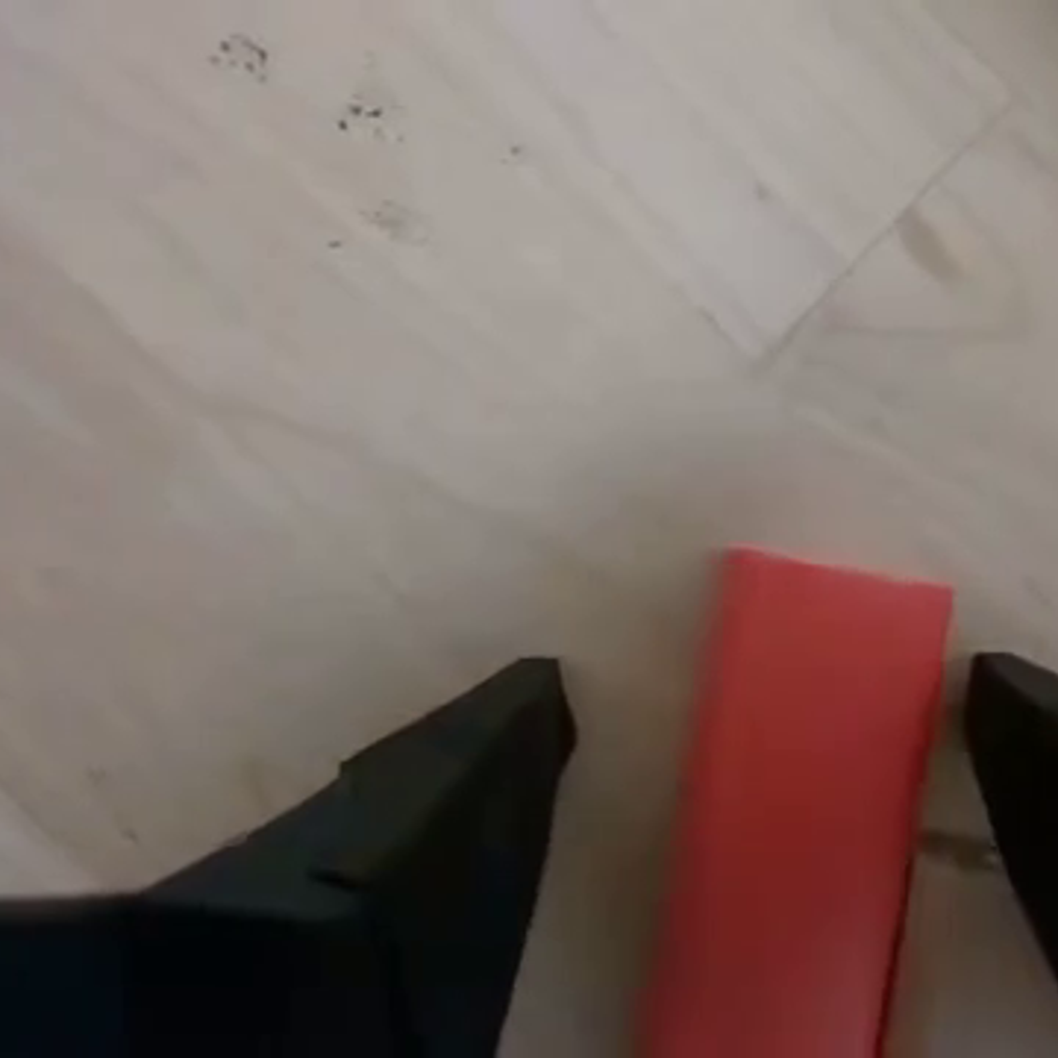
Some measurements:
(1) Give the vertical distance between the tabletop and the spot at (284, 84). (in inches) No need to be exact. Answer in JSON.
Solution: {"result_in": 0}
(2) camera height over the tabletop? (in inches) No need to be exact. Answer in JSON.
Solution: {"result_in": 4}
